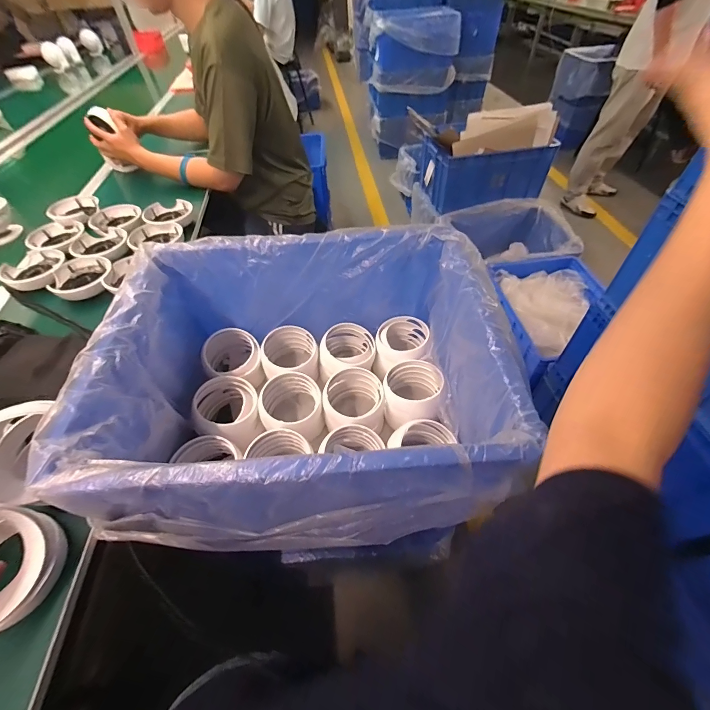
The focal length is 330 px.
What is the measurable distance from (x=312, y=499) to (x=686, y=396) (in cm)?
33.7

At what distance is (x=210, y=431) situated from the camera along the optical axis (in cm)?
57.3

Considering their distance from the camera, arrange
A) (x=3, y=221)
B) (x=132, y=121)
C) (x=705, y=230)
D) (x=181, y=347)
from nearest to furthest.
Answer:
1. (x=705, y=230)
2. (x=181, y=347)
3. (x=3, y=221)
4. (x=132, y=121)

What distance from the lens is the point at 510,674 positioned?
307 millimetres

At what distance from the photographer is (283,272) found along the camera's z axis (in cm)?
60.6

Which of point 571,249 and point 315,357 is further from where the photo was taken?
point 571,249

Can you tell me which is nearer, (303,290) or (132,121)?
(303,290)

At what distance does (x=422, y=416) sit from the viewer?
0.58 meters

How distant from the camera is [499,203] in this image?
1.69 meters

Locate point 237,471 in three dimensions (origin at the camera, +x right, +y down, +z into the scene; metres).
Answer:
(-0.119, 0.118, 0.338)

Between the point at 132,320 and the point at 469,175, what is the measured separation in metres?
1.63

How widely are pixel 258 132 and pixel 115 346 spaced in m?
0.80

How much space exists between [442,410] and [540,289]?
41.92 inches

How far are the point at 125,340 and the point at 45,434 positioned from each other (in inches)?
5.96

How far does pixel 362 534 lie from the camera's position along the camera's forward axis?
0.42 meters

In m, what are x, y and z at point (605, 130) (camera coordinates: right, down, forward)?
(1.420, -1.273, 1.893)

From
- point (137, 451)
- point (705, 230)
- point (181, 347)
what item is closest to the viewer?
point (705, 230)

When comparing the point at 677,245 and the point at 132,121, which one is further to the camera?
the point at 132,121

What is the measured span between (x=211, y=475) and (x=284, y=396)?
0.37 metres

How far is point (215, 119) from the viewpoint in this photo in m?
0.88

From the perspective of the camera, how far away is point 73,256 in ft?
2.45

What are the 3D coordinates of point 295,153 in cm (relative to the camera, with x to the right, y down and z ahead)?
(-19.2, -65.6, 108.5)

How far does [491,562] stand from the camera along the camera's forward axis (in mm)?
362
